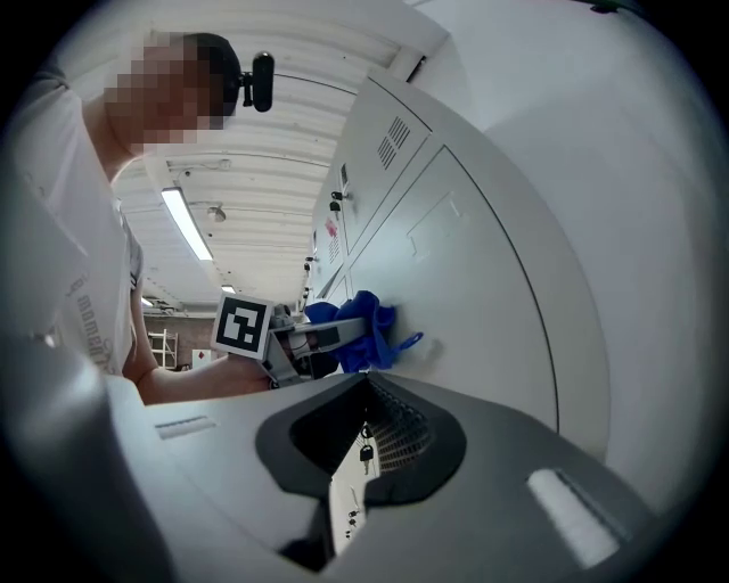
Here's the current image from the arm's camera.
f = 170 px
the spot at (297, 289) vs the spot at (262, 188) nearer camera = spot at (262, 188)
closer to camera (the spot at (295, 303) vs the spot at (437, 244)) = spot at (437, 244)
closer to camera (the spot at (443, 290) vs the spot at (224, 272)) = spot at (443, 290)
